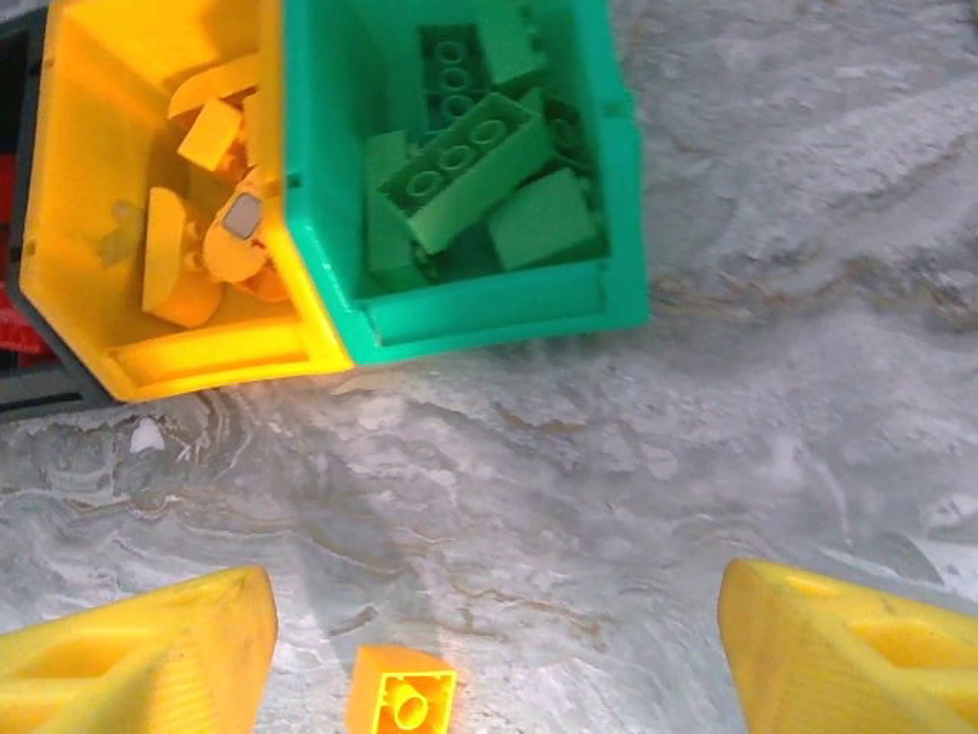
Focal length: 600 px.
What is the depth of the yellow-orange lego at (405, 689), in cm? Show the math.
True span ≈ 4.0 cm
Endpoints: (352, 689), (454, 689)
Span in pixels = 454 − 352 = 102 px
Distance from the camera = focal length × true span / span in pixels = 600 × 4.0 / 102 = 23.5 cm
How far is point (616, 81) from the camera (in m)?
0.189
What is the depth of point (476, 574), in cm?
24.9
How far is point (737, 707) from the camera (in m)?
0.215
